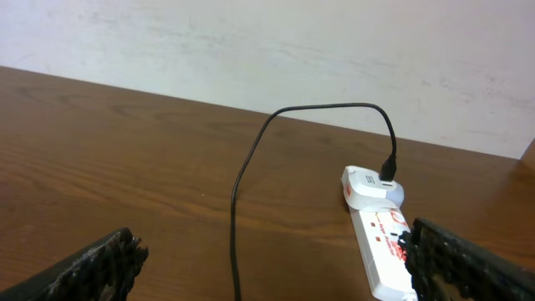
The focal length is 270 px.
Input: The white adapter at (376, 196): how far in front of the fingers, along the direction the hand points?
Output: ~0.21 m
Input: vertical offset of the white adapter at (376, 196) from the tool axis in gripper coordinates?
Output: down by 0.12 m
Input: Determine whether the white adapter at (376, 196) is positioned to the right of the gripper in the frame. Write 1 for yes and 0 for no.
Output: 1
